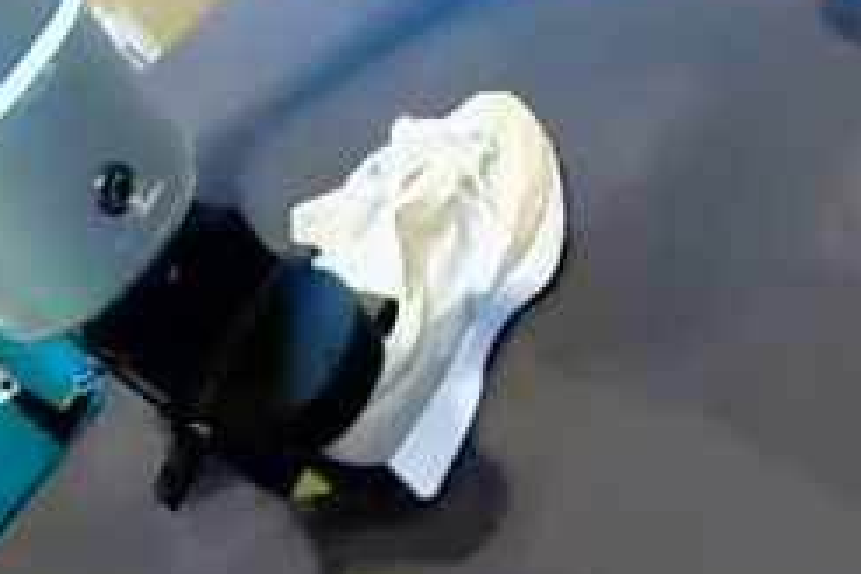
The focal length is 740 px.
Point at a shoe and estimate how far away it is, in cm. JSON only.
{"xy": [449, 222], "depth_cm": 38.1}
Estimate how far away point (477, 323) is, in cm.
41.2
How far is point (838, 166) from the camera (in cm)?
37.3
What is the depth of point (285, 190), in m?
0.674
